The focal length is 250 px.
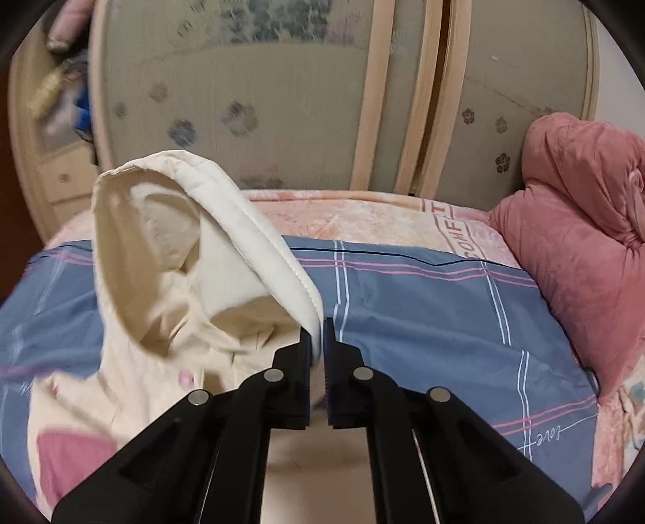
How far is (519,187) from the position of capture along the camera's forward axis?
70.7 centimetres

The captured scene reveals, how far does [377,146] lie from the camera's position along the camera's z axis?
2.121 feet

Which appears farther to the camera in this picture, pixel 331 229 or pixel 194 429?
pixel 331 229

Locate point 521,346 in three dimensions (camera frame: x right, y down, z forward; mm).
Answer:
(334, 137, 290)

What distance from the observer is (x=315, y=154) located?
2.060 ft

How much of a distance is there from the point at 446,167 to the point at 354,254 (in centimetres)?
51.3

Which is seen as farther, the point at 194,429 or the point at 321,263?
the point at 321,263

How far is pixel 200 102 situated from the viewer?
0.488 metres

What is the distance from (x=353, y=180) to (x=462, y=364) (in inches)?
22.05

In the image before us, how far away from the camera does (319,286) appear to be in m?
0.348

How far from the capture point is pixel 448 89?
19.51 inches

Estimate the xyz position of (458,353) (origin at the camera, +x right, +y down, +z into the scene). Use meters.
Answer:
(0.191, 0.125, 0.285)

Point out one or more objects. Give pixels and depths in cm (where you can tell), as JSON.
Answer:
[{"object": "pink quilt", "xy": [581, 226]}, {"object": "wardrobe", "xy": [282, 101], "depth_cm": 52.3}, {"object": "cream hood", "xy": [169, 258]}]

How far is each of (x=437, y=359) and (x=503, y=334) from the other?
0.490 ft

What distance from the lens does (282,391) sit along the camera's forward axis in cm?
7.2

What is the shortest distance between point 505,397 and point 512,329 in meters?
0.133

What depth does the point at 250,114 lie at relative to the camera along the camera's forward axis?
1.756 feet

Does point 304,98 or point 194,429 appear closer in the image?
point 194,429
